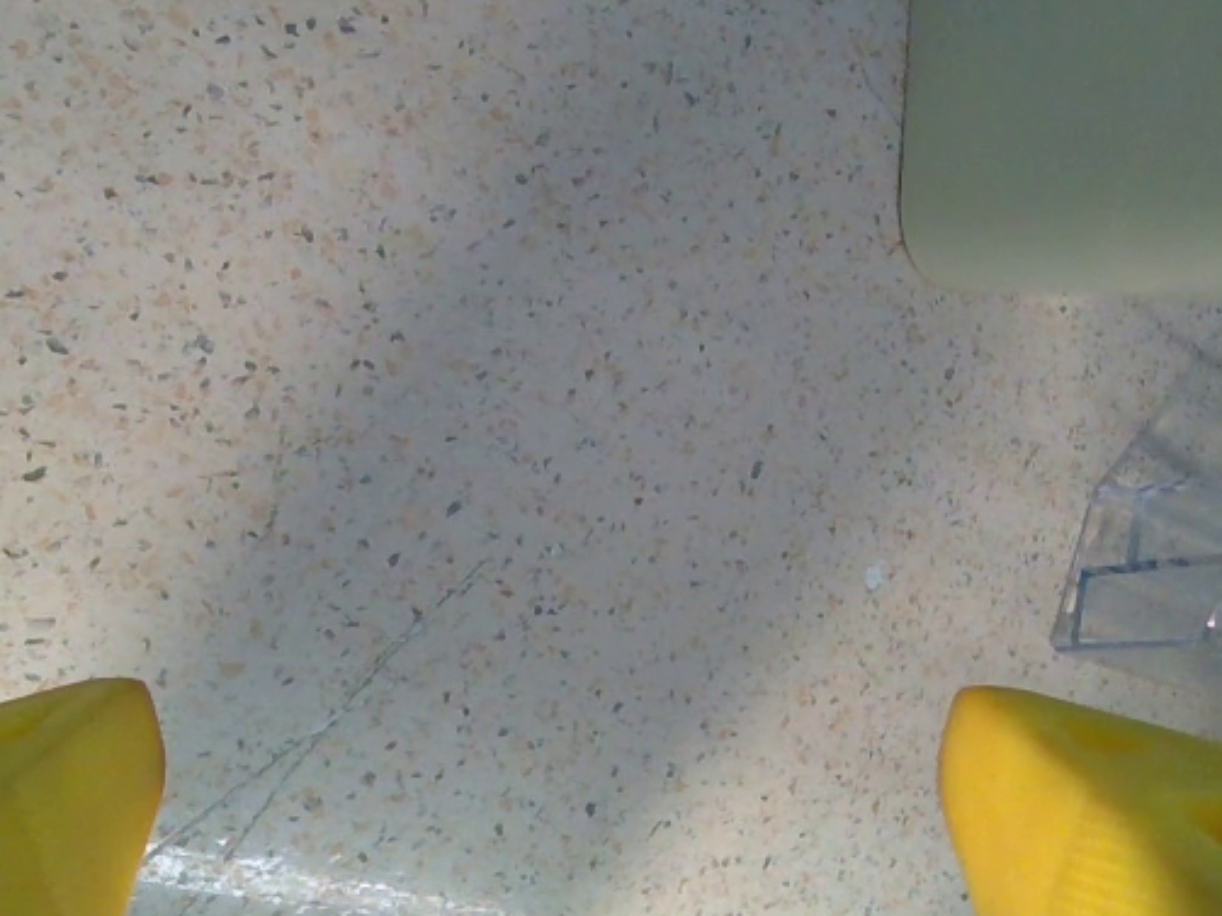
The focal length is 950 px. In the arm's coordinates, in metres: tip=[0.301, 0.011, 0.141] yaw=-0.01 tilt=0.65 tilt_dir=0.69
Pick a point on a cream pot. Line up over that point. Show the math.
Cream pot: pixel (1121, 49)
Going straight down, the gripper lands at: (251, 504)
Error right in the image ~ 0.193 m
Error up in the image ~ 0.106 m
Image right, in the arm's axes = (cos(yaw), sin(yaw)) = (cos(-0.01), sin(-0.01)) = (1.000, -0.010)
Image up, in the arm's axes = (-sin(yaw), cos(yaw)) = (0.010, 1.000)
Move = error right * image right + error up * image up = 0.193 * (1.000, -0.010) + 0.106 * (0.010, 1.000) = (0.194, 0.104) m
Target = tip + move = (0.301, 0.011) + (0.194, 0.104) = (0.495, 0.115) m
Distance to move = sqrt(0.194**2 + 0.104**2) = 0.220 m
Lined up to begin with (within 0.02 m)? 0.220 >= 0.02, so no
